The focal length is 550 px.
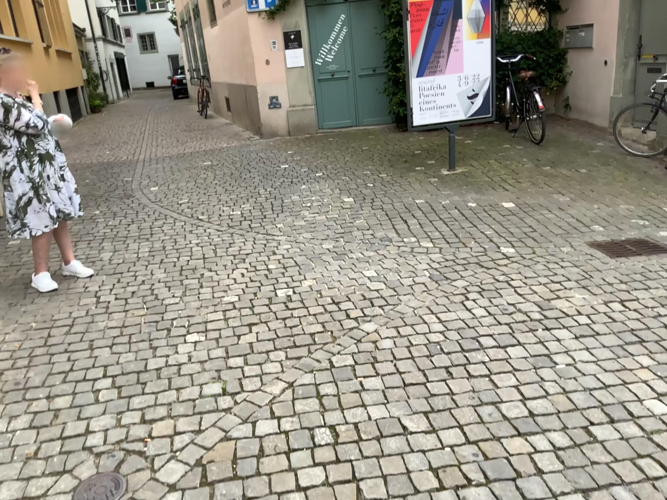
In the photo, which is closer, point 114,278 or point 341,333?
point 341,333

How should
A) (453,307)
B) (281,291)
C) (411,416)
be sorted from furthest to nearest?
(281,291) > (453,307) > (411,416)

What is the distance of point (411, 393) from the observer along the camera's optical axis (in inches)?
99.1

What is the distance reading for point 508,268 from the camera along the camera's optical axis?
3873 mm

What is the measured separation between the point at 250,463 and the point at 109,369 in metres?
1.09

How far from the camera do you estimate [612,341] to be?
287 centimetres

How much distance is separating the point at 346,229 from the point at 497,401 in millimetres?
2668

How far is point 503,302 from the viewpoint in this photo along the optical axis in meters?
3.36

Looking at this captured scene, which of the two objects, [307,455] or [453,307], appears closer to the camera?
[307,455]

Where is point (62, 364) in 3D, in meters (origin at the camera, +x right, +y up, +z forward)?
(-1.39, -0.60, 2.89)

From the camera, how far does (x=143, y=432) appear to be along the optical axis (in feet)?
7.65

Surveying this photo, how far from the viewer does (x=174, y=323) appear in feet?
10.8

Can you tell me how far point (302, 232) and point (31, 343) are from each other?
2385mm

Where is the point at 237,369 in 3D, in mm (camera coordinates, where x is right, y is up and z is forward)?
(-456, -602, 2777)

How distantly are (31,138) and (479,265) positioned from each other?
3141mm

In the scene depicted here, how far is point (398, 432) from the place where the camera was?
2.26 meters

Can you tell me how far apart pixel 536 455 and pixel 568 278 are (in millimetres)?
1844

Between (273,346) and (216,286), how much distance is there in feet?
3.18

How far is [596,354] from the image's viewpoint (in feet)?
9.04

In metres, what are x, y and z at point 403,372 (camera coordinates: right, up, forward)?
(0.37, -0.59, 2.69)

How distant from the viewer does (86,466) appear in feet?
7.07

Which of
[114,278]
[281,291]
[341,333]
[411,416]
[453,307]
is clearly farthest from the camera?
[114,278]
